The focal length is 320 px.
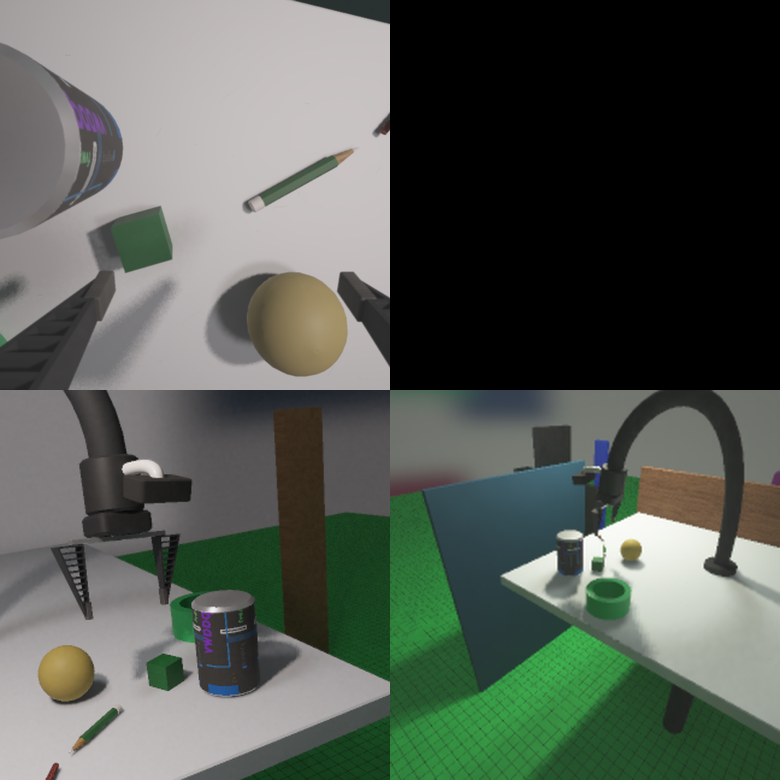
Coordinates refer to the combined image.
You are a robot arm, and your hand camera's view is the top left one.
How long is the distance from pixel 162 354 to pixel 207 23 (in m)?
0.248

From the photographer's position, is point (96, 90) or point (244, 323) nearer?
point (96, 90)

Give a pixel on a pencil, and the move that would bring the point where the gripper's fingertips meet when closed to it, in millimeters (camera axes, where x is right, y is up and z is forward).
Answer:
[298, 180], offset (63, 46, 98)

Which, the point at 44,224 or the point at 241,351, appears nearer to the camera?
the point at 44,224

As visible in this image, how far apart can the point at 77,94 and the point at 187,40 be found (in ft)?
0.355

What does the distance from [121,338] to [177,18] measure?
238 millimetres

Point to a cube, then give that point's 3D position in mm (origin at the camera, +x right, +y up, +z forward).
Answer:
[142, 239], at (-33, -28, 204)

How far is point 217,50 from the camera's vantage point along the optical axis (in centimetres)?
22.1

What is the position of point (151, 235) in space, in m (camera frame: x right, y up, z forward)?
(-0.028, -0.026, 0.204)

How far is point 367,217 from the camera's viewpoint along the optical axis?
24.5cm

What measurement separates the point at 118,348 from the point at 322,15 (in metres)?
0.290

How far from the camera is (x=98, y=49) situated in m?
0.216

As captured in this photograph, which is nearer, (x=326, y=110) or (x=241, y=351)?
(x=326, y=110)

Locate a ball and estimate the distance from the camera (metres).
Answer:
[297, 324], 0.186 metres

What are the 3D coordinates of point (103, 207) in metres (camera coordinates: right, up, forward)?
(-0.066, -0.009, 0.231)

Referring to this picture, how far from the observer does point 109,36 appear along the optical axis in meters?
0.216

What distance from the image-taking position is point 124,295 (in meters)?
0.241

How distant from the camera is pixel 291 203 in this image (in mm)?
240

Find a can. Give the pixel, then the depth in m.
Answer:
(19, 142), 0.116 m

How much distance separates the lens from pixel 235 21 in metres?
0.219

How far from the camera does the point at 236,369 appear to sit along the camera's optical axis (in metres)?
0.256
